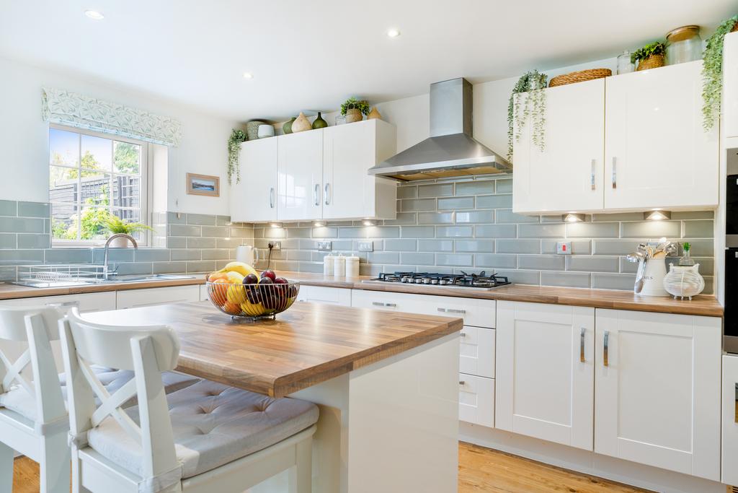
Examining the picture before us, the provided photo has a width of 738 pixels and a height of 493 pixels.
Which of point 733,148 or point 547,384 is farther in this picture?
point 547,384

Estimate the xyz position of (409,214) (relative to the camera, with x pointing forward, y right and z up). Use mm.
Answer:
(3672, 335, 261)

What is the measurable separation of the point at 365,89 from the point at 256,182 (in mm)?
1441

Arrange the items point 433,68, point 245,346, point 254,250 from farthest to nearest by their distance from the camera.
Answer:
point 254,250 → point 433,68 → point 245,346

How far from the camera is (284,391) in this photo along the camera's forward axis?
91 cm

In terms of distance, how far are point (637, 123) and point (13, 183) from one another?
3896mm

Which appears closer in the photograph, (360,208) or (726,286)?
(726,286)

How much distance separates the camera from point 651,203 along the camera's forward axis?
244 centimetres

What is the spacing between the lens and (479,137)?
3.33 m

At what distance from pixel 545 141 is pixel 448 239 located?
3.42 feet

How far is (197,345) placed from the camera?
1203 mm

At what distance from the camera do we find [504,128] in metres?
3.20

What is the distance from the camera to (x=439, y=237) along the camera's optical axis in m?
3.52

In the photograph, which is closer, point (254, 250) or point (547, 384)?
point (547, 384)

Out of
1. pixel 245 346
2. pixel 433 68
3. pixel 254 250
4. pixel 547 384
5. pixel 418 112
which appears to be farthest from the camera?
pixel 254 250

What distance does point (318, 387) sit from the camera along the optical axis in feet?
3.98

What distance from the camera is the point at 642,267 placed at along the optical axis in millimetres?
2531

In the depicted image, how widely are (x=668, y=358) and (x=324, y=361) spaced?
1952mm

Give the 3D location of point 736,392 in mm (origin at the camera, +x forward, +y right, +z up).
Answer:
(2021, 1663, -659)

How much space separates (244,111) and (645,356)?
3601 mm

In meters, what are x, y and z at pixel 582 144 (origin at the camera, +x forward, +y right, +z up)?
(2.62, 1.26, 0.60)

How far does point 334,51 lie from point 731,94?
210 centimetres

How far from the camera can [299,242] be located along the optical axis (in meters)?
4.37
